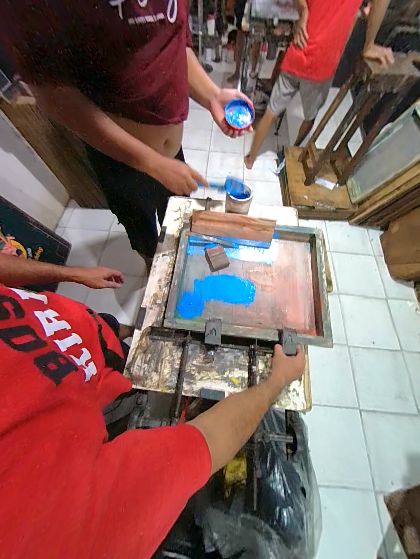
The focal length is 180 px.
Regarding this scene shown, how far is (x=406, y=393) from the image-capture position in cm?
124.7

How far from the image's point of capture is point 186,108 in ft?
2.05

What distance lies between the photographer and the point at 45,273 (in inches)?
17.46

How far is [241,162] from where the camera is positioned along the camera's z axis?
2.10 meters

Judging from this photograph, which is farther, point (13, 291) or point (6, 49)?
point (6, 49)

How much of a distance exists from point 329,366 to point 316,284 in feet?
3.28

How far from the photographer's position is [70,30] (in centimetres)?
96.4

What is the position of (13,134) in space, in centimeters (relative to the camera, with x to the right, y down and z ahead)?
(-133.4, -98.6, 124.9)

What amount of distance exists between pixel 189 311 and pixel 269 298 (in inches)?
11.89

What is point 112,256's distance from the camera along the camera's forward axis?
159.8cm

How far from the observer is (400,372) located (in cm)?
130.0

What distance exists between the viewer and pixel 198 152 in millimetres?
2172

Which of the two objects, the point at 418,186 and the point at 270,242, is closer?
the point at 270,242

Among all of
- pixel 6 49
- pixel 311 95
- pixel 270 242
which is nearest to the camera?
pixel 270 242

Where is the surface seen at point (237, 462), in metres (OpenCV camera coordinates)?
(0.121, 0.798, 0.801)

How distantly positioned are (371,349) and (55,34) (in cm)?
267.8

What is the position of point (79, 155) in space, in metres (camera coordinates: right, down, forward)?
(-0.973, -0.927, 1.370)

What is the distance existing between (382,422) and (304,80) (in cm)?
259.3

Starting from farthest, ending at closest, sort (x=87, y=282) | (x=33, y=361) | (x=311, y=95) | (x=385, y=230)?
(x=385, y=230), (x=311, y=95), (x=87, y=282), (x=33, y=361)

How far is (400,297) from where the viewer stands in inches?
59.61

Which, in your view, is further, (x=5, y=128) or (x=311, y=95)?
(x=311, y=95)

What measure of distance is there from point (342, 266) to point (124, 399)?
72.20 inches

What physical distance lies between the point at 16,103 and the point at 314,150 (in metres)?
2.03
